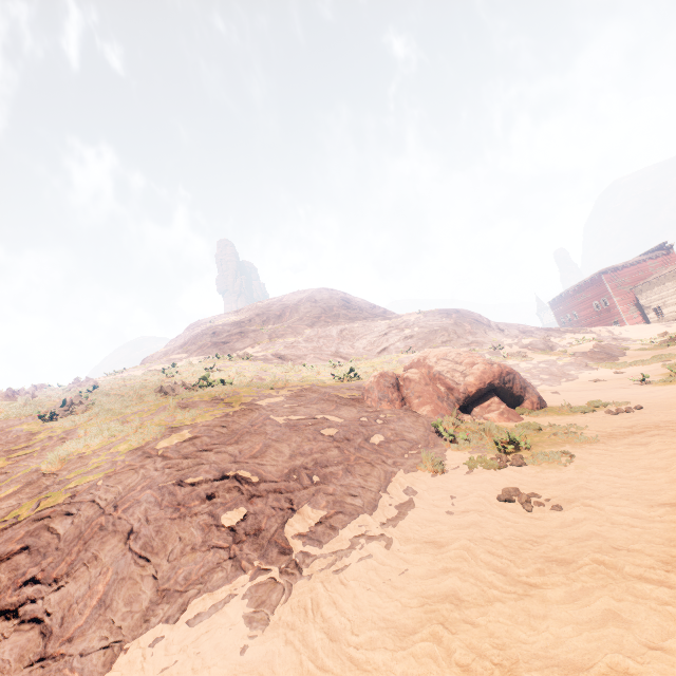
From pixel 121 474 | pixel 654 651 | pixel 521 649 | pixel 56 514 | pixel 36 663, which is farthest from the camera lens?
pixel 121 474

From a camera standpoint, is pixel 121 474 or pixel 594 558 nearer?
pixel 594 558

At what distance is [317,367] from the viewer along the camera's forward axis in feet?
57.6

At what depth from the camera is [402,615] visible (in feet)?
11.6

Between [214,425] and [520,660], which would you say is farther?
[214,425]

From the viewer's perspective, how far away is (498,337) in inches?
1151

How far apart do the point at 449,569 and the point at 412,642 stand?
1.07m

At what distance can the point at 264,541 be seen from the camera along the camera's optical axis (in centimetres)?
489

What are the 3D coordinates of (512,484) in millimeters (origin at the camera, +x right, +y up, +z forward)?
(3016, -2524, 5832)

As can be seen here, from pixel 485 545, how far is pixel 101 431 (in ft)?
26.9

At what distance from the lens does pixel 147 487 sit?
570cm

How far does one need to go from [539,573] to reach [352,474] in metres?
3.40

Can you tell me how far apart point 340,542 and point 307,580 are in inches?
29.2

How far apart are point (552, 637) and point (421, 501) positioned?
9.25 feet

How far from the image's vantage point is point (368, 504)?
18.6ft

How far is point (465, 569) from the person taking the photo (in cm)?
401

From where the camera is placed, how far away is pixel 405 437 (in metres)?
8.17

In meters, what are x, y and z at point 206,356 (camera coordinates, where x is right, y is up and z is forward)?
(-11.95, -1.68, 30.72)

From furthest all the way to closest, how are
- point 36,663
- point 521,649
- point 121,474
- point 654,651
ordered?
point 121,474 → point 36,663 → point 521,649 → point 654,651

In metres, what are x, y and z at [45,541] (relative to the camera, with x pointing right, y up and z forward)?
(-4.08, -2.84, 4.72)

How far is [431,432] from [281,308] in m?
39.0

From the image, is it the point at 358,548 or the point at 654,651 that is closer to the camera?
the point at 654,651

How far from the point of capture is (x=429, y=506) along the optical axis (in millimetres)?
5496
